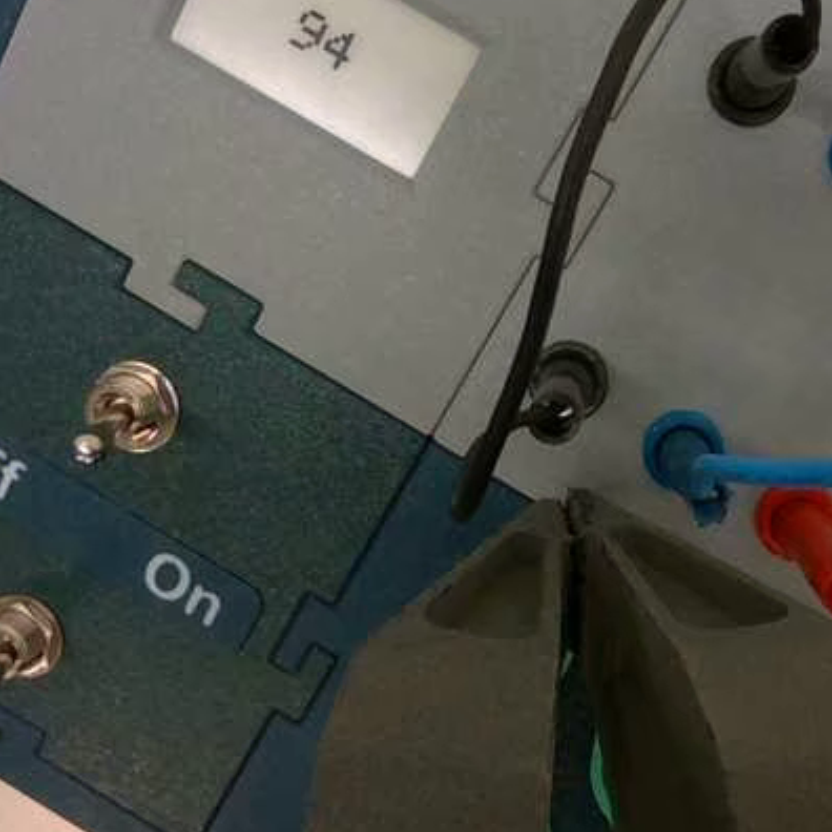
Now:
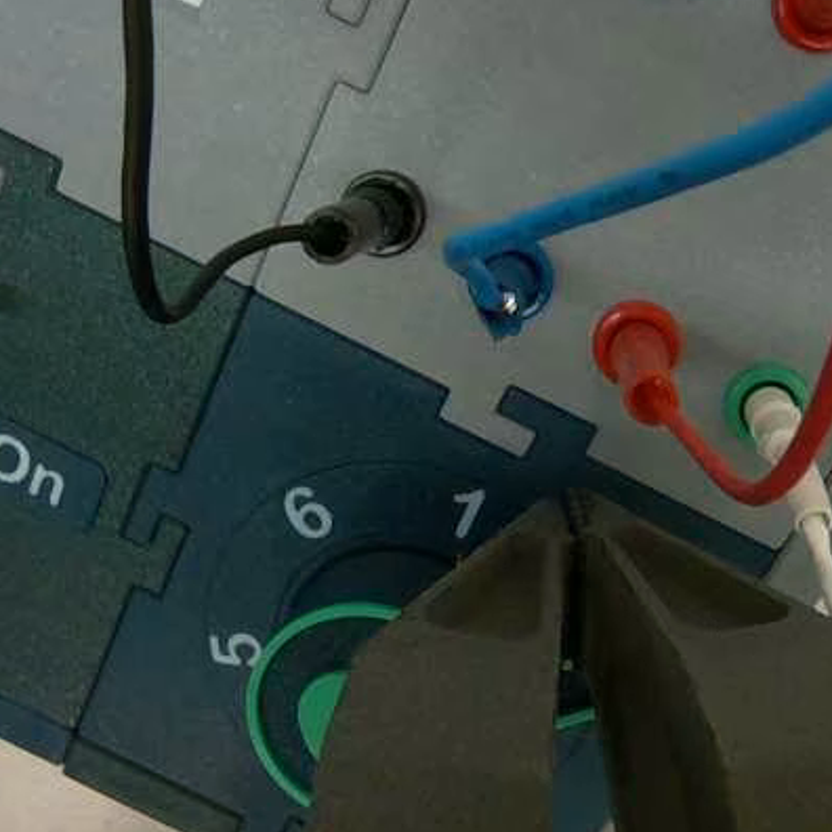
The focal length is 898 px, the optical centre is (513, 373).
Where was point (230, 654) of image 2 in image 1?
hidden
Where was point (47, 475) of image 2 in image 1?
[204, 596]
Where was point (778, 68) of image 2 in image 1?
out of view
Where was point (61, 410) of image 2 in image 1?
[228, 536]
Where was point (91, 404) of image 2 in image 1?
[258, 532]
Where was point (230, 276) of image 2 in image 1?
[411, 425]
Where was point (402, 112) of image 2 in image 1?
[594, 289]
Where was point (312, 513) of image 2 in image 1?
hidden
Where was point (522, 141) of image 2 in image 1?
[705, 325]
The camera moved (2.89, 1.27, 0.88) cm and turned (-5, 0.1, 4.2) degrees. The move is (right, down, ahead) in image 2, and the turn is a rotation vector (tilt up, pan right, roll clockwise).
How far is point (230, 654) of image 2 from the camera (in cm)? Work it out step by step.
In image 1: hidden, so can't triangulate
Depth ~ 16.5 cm
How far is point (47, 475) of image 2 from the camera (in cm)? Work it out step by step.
In image 1: (204, 596)
Lens distortion: small
Without the rotation = (204, 596) rotated by (5, -0.1, -4.2) degrees = (222, 536)
Parallax in x = 222 - 47 = 175 px
Pixels from centre = 222 - 513 = -291 px
Depth = (focal length * move right - pixels from centre * move ahead) / parallax = (898 * 2.89 - (-291) * 0.88) / 175 = (2595.22 - (-256.08)) / 175 = 2851.3 / 175 = 16.3 cm
